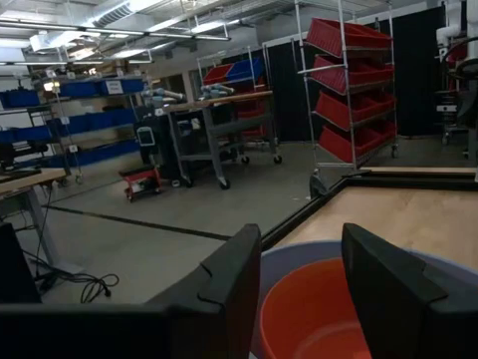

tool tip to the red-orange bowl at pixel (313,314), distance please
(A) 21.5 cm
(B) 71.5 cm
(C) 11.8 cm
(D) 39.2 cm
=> (C)
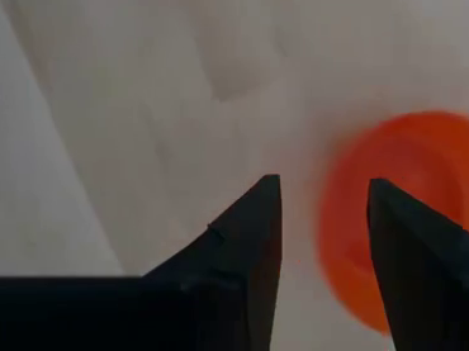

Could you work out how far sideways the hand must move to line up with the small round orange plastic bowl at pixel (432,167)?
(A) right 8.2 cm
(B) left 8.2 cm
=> (A)
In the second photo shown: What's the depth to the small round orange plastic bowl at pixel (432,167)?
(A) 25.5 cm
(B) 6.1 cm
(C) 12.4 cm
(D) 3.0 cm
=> (A)
